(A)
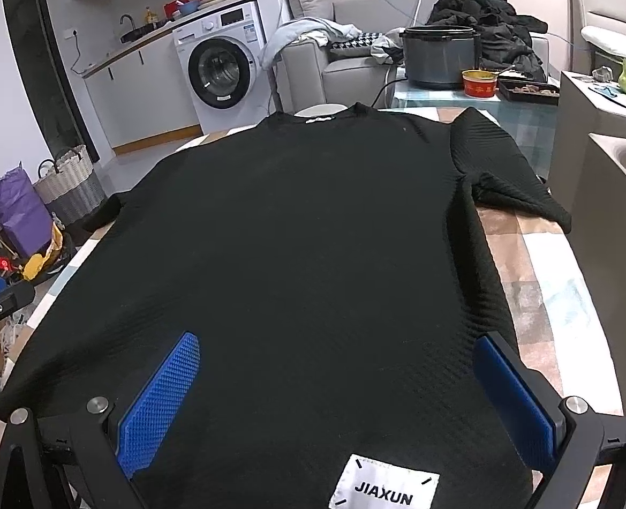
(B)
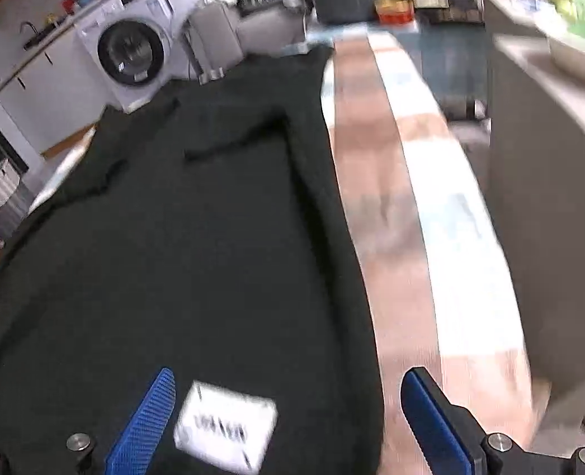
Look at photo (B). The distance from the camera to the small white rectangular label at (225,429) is 18.0 centimeters.
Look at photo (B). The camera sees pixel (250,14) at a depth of 178.9 centimeters.
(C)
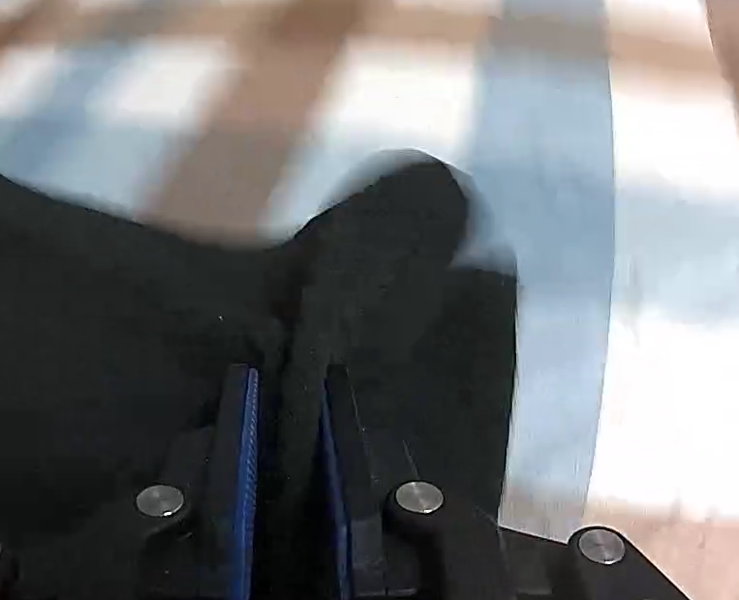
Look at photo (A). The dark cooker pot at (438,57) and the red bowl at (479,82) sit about 18.0 centimeters from each other.
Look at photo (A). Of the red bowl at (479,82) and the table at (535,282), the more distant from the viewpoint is the red bowl.
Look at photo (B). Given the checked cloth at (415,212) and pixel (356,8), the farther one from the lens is pixel (356,8).
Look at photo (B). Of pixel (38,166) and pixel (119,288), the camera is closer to pixel (119,288).
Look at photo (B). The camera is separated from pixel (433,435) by 8.0 centimeters.
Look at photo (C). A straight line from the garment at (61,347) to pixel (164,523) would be 13.4 centimeters long.
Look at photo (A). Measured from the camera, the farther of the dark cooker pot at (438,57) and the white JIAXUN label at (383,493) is the dark cooker pot.
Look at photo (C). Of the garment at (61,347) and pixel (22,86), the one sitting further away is pixel (22,86).
